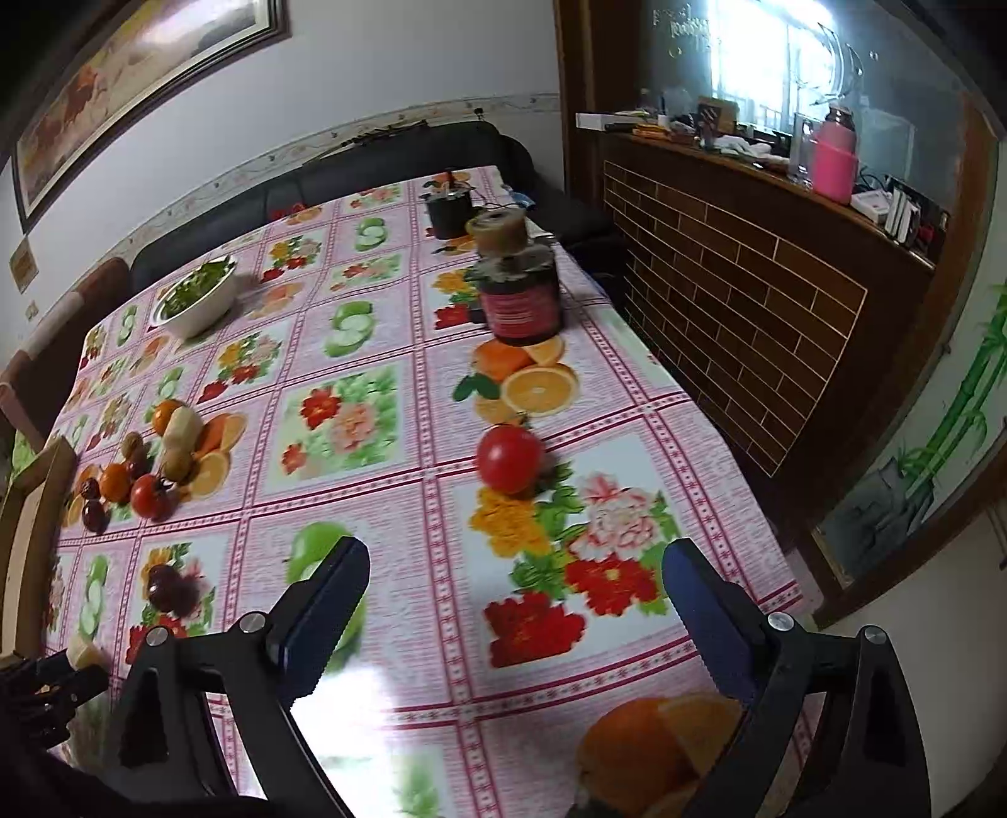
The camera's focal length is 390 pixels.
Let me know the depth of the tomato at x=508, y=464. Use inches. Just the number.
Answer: 6.9
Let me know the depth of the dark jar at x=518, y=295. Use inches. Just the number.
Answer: 9.3
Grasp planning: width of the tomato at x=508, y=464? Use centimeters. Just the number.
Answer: 3.4
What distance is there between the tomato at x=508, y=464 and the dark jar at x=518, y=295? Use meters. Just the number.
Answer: 0.118
